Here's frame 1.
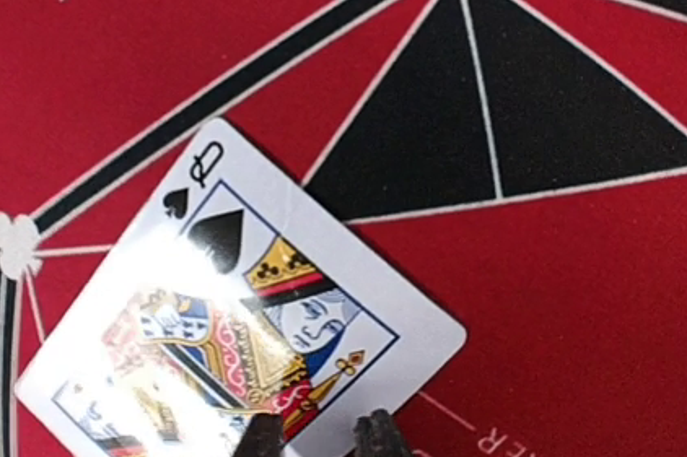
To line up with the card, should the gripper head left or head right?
left

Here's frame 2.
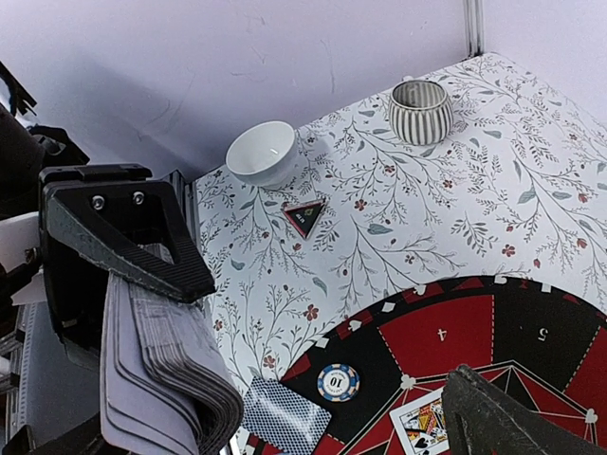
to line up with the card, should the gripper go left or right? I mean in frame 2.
right

